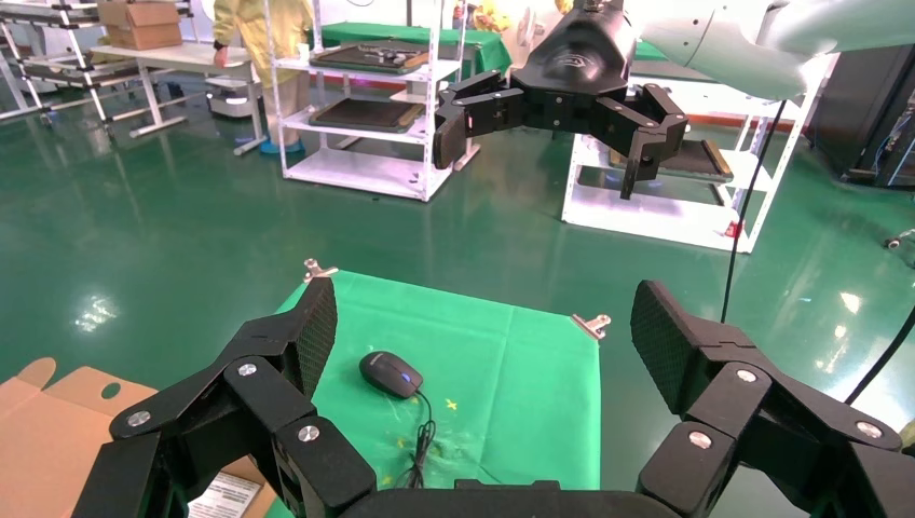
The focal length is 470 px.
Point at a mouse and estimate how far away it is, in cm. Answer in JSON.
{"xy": [388, 375], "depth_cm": 71.5}
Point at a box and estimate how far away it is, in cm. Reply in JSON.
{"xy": [55, 420], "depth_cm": 63.7}
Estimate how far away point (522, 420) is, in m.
0.69
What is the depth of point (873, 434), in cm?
9.1
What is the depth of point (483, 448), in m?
0.65
